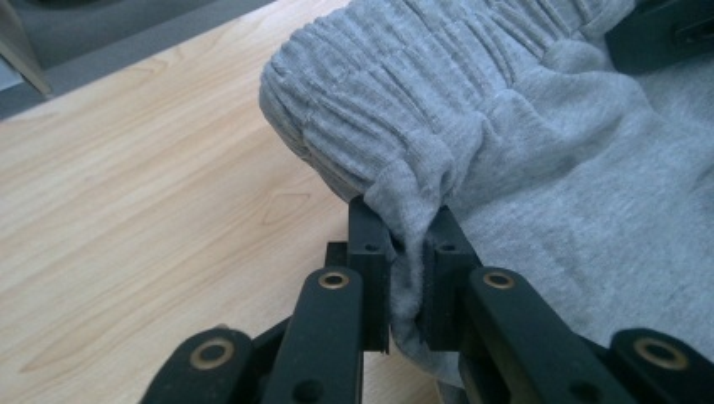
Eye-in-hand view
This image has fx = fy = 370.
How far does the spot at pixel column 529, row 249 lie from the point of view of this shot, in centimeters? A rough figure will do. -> 9 centimeters.
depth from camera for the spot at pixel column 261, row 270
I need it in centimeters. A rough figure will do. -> 19 centimeters.
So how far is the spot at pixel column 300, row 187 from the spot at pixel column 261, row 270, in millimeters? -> 53 millimeters.
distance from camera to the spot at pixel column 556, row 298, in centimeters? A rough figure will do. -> 9 centimeters.
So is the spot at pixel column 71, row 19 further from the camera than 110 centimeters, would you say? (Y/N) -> Y.
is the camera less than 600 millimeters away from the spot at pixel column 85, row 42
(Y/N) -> N.
